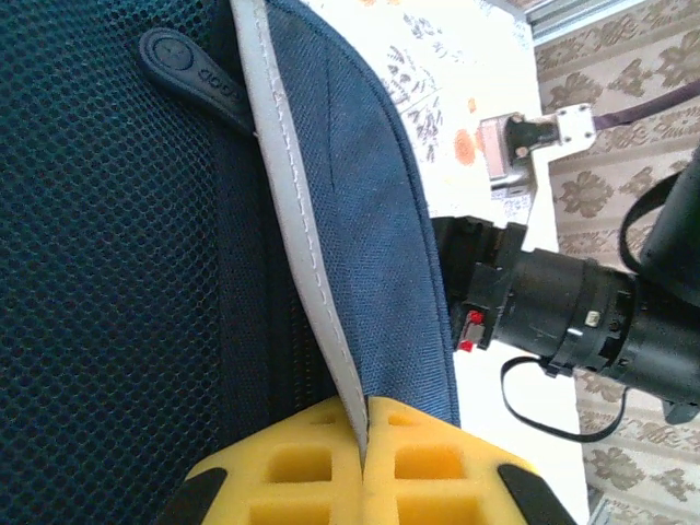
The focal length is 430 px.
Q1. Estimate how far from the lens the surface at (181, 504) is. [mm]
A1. 55 millimeters

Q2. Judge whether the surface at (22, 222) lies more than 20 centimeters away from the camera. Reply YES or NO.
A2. NO

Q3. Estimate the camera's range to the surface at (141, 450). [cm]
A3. 9 centimeters

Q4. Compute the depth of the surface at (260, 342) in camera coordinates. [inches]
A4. 4 inches

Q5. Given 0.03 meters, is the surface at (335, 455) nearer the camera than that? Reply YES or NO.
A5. NO

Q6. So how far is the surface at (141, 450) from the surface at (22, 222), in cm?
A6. 5 centimeters

